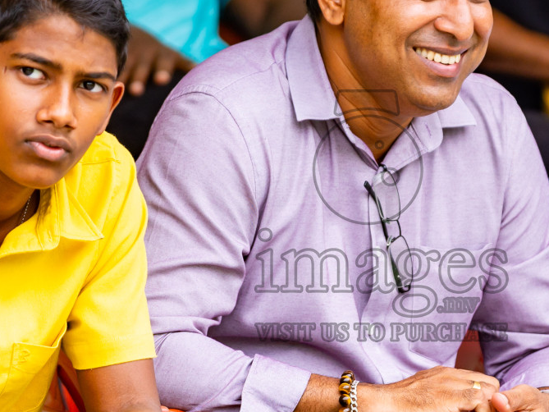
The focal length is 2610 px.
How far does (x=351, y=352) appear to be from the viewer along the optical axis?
419 centimetres

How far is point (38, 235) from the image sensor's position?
3604 mm

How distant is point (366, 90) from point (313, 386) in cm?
67

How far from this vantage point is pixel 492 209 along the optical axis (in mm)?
4457

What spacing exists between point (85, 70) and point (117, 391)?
481 millimetres

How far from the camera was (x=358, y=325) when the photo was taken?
13.9ft

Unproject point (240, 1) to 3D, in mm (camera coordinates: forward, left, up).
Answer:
(6918, 89, 542)

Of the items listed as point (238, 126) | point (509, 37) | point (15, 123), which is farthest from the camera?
point (509, 37)

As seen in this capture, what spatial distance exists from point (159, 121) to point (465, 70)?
0.51 meters

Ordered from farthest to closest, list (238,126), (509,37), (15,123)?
1. (509,37)
2. (238,126)
3. (15,123)

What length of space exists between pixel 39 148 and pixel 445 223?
111cm

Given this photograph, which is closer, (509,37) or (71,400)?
(71,400)

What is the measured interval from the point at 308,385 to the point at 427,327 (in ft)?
1.79

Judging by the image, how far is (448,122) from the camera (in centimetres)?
446

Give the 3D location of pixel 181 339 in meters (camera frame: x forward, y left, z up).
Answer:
(3.91, 0.14, -0.20)

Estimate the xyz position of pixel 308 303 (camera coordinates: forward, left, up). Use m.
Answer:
(4.13, -0.05, -0.15)

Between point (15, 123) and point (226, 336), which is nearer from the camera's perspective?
point (15, 123)

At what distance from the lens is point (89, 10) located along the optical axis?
3.51m

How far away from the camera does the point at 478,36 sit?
433 centimetres

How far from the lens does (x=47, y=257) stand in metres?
3.67

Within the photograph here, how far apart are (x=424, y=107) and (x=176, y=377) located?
71cm

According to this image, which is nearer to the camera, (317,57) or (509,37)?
(317,57)

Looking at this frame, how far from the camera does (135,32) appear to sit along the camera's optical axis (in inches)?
238
